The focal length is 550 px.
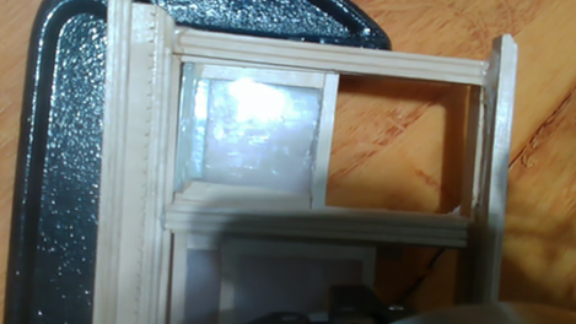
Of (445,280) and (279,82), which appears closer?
(279,82)

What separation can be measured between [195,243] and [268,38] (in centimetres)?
8.5

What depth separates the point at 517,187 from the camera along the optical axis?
25.8 centimetres

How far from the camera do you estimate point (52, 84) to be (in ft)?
0.675

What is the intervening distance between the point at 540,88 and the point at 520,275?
0.085 meters

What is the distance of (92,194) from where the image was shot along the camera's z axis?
0.210 meters

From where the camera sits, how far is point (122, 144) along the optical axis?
0.192m

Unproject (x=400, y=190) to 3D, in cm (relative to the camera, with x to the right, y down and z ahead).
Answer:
(5.0, 1.3, 24.7)

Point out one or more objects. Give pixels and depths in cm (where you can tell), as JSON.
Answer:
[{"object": "sliding window", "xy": [310, 225]}, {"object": "black C-clamp", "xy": [65, 169], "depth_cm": 20.8}]

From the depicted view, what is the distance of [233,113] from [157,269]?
64 mm

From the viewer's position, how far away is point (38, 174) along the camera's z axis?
205 millimetres

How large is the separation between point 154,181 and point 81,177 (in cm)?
3.3

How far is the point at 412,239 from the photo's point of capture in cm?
21.2

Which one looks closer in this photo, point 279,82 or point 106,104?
point 106,104

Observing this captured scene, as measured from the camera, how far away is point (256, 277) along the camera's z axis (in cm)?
21.0

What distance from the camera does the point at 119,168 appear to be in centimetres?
19.1

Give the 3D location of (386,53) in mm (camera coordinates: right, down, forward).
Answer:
(36, -40, 208)

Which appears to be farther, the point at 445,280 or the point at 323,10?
the point at 445,280
